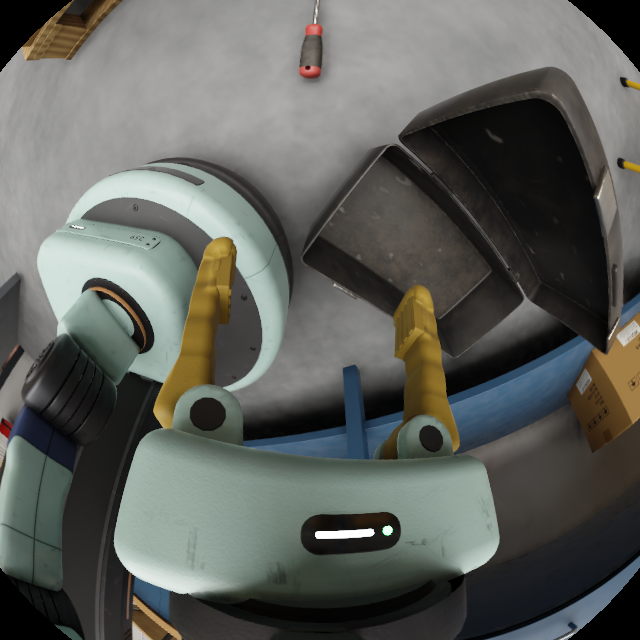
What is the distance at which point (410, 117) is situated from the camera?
0.922 feet

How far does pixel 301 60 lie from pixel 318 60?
25 millimetres

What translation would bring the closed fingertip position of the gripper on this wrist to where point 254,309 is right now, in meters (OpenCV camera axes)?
(-0.082, 0.009, 0.158)

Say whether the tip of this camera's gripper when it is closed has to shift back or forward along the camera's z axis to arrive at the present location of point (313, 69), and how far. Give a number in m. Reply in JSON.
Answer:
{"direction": "forward", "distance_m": 0.083}

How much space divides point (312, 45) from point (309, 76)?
0.056 meters

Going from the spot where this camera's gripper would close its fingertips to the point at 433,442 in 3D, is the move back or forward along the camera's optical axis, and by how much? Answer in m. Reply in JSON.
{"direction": "back", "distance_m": 0.072}

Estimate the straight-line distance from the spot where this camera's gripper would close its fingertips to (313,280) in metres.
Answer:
0.368

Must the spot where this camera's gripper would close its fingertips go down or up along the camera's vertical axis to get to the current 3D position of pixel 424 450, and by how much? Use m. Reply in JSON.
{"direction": "down", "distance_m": 0.060}

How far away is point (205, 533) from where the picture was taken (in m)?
0.025

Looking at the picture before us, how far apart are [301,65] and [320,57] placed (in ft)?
0.103

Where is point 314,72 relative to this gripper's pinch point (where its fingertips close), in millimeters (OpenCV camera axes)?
(-9, -334, 87)

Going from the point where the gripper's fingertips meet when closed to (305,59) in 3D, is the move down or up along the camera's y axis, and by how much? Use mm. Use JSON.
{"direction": "up", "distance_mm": 353}

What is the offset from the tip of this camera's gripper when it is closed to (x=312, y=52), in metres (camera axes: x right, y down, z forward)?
(-0.012, -0.362, 0.063)

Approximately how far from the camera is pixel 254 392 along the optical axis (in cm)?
78.2

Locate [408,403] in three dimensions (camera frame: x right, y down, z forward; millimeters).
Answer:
(36, 34, 90)

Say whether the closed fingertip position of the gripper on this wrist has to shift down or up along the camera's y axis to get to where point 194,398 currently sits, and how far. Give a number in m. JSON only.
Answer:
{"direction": "down", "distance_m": 0.042}

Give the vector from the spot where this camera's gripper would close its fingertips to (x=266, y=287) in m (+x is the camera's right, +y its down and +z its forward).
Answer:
(-0.063, -0.016, 0.142)

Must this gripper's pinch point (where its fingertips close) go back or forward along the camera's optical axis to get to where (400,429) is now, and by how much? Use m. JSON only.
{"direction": "back", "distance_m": 0.062}

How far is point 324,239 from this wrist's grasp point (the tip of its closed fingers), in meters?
0.325

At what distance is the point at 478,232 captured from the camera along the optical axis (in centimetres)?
29.7
